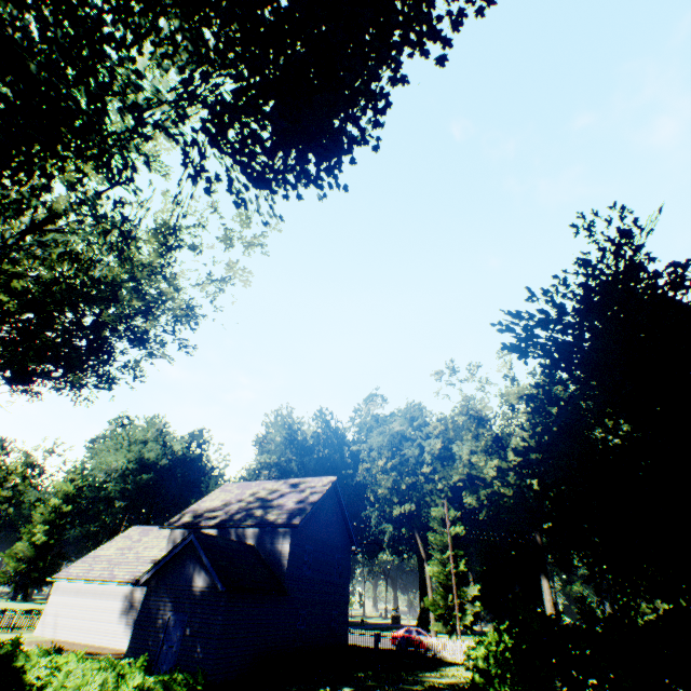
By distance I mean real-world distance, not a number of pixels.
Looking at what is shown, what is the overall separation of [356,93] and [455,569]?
52.4 metres

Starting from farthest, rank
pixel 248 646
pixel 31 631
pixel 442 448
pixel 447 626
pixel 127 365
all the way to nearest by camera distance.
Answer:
pixel 442 448, pixel 447 626, pixel 31 631, pixel 127 365, pixel 248 646

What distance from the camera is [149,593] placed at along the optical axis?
58.1 feet

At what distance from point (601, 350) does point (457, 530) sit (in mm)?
51070

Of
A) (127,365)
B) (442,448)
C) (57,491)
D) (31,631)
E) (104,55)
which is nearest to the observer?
(104,55)

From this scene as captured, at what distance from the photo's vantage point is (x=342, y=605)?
86.0 feet

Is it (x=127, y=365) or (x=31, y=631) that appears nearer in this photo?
(x=127, y=365)

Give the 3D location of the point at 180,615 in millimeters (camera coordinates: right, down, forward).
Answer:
(-7826, 12855, 16422)

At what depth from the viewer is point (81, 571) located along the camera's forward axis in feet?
87.5

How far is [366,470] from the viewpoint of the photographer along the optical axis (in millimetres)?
67500

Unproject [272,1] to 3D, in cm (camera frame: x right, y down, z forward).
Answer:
(-182, -859, 863)

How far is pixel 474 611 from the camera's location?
43406 millimetres

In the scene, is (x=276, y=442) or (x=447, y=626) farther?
(x=276, y=442)

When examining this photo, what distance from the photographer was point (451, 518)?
1945 inches

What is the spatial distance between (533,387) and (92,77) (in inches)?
526

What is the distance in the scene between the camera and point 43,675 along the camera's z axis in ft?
23.9

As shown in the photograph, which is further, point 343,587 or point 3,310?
point 343,587

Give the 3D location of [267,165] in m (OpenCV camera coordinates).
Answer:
(-2.02, -4.64, 8.91)

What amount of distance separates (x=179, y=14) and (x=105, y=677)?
16.8 m

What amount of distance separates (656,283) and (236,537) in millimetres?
25347

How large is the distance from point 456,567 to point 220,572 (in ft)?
135

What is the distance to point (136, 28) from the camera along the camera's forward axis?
888cm

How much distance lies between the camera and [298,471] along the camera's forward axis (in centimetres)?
6406
